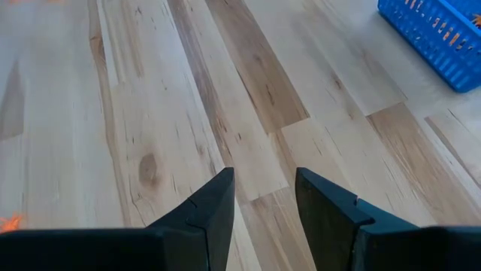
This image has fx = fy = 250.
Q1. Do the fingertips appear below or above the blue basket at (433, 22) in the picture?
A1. The fingertips appear below the blue basket at (433, 22) in the picture.

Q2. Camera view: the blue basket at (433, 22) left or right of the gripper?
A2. Right, no doubt.

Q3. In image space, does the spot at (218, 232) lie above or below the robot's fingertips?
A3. The spot at (218, 232) appears below the robot's fingertips in the image.

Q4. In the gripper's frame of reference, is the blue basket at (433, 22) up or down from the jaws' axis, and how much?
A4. You'd move 7.3 cm up.

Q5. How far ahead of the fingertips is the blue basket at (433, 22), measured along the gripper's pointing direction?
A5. Roughly 13.2 cm.

